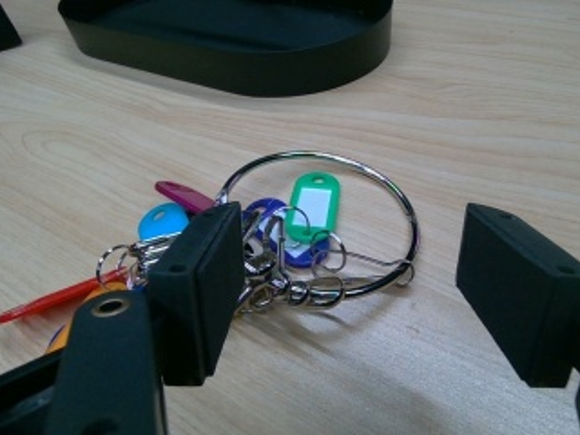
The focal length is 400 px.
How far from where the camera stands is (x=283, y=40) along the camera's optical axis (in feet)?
1.026

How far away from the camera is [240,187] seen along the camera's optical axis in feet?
0.656

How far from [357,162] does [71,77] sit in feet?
0.801

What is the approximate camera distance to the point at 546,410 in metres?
0.112

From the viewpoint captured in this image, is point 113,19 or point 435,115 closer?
point 435,115

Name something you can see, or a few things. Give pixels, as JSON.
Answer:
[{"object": "ring", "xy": [336, 222]}]

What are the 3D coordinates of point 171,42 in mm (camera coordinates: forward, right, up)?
(266, -78, 116)

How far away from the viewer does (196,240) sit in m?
0.081

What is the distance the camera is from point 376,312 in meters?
0.143

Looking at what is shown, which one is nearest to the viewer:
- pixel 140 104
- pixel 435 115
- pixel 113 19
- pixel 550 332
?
pixel 550 332

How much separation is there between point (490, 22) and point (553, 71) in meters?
0.086

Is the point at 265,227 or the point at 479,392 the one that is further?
the point at 265,227

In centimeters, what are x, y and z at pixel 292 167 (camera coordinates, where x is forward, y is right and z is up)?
(20.5, 0.2, 2.6)

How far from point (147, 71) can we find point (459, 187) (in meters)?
0.241

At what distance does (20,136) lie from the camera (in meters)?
0.259

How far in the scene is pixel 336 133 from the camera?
0.727ft

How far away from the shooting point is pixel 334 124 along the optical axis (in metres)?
0.228

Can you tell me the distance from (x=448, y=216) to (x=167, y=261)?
0.438 ft
